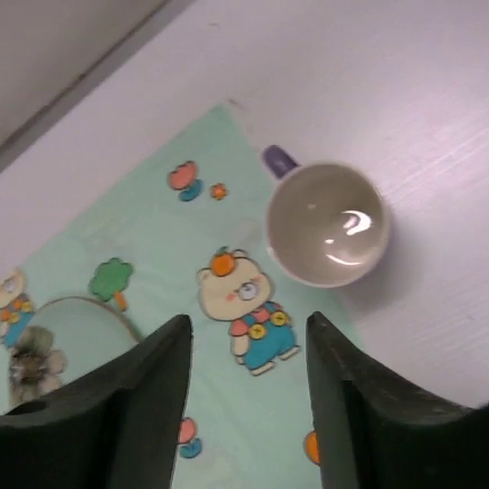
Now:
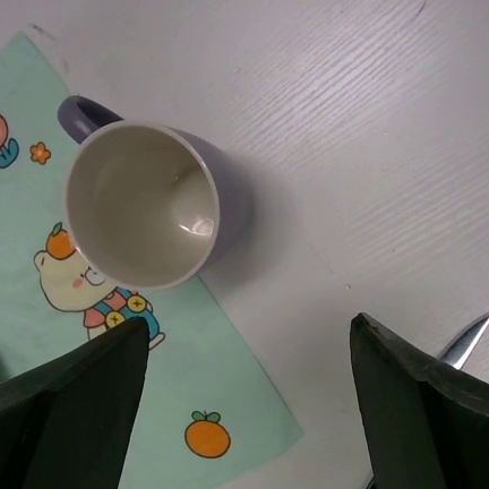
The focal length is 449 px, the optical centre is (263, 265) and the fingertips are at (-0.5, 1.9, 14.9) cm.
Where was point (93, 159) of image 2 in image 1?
[293, 186]
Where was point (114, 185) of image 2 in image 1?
[295, 211]
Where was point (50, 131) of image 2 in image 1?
[229, 176]
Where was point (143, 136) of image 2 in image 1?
[330, 173]
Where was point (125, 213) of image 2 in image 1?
[296, 234]
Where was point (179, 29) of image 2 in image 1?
[344, 105]
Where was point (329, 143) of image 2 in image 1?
[461, 197]
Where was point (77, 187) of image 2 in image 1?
[277, 206]
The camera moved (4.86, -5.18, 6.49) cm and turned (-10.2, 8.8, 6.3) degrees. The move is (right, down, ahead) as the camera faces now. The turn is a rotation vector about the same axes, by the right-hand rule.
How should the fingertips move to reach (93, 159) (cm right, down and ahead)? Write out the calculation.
In image 1: (293, 186)
Lens distortion: small
Without the rotation = (293, 186) rotated by (10.2, -8.8, -6.3) degrees = (210, 100)
Disparity in x = 210 - 93 = 117 px
Pixels from centre = 210 - 263 = -53 px
Depth = (focal length * move right - pixels from centre * move ahead) / disparity = (449 * 4.86 - (-53) * 6.49) / 117 = (2182.14 - (-343.97)) / 117 = 2526.11 / 117 = 21.6 cm
Right of the camera = (x - centre x) * depth / focal length = (93 - 263) * 21.6 / 449 = -8.2 cm
Down from the camera = (y - centre y) * depth / focal length = (159 - 265) * 21.6 / 449 = -5.1 cm
From the fingertips = (right, down, depth) - fingertips = (-8.2, -5.1, 21.6) - (-0.5, 1.9, 14.9) = (-7.7, -7.0, 6.7) cm
Between the fingers? no
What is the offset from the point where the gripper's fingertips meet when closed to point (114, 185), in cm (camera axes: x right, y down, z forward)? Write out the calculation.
In image 1: (295, 211)
Lens distortion: small
Without the rotation = (295, 211) rotated by (10.2, -8.8, -6.3) degrees = (215, 128)
Disparity in x = 215 - 114 = 101 px
Pixels from centre = 215 - 263 = -48 px
Depth = (focal length * move right - pixels from centre * move ahead) / disparity = (449 * 4.86 - (-48) * 6.49) / 101 = (2182.14 - (-311.52)) / 101 = 2493.66 / 101 = 24.7 cm
Right of the camera = (x - centre x) * depth / focal length = (114 - 263) * 24.7 / 449 = -8.2 cm
Down from the camera = (y - centre y) * depth / focal length = (185 - 265) * 24.7 / 449 = -4.4 cm
From the fingertips = (right, down, depth) - fingertips = (-8.2, -4.4, 24.7) - (-0.5, 1.9, 14.9) = (-7.7, -6.3, 9.8) cm
Between the fingers? no
